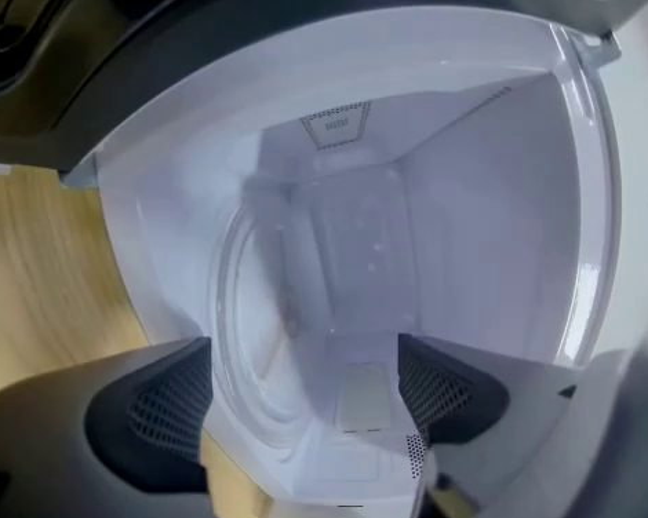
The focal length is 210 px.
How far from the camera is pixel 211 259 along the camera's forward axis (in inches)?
4.33

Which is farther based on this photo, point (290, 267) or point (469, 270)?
point (290, 267)

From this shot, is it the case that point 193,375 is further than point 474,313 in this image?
No

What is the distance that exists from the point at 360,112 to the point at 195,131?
13.5cm

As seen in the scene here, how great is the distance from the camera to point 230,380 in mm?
108

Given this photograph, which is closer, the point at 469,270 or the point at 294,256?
the point at 469,270

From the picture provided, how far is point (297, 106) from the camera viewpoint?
59 millimetres

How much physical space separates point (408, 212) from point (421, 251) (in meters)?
0.060

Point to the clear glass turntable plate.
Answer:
[254,328]

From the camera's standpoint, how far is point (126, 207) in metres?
0.064

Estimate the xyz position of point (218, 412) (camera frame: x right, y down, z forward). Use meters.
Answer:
(-0.057, 0.088, 0.095)

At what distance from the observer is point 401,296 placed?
34.4cm

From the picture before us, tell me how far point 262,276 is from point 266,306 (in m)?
0.027

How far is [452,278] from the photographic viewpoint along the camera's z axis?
0.228m

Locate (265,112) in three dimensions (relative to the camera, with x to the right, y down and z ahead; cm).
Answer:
(-1.9, -4.9, 5.8)

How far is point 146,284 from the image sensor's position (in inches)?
2.90

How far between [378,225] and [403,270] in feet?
0.280

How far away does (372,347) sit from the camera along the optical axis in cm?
33.0
